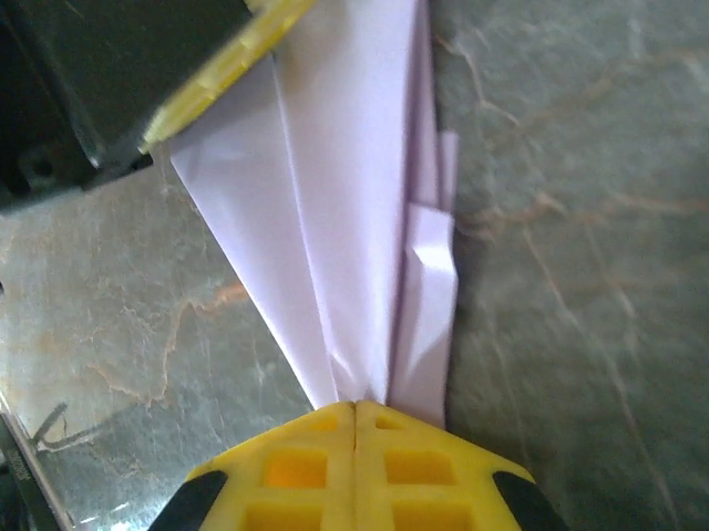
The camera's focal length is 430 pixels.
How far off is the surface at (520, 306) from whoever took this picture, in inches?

2.8

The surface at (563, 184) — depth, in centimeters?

6.7

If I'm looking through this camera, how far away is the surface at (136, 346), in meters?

0.178

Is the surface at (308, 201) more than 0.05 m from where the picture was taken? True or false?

True.

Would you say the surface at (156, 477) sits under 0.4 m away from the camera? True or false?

True.

